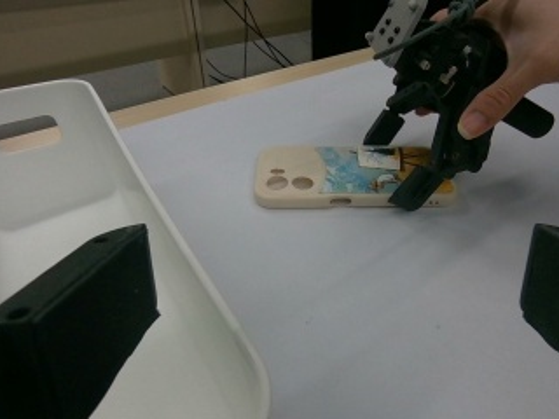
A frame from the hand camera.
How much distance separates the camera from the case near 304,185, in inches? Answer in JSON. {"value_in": 12.6}
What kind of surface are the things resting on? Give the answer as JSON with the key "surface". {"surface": "white tabletop"}
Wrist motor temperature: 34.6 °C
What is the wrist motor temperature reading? 34.6 °C
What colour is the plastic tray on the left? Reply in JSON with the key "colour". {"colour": "white"}
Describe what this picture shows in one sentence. A hand holds a dark mechanical gripper over a phone case with a painted design, next to a white plastic tray.
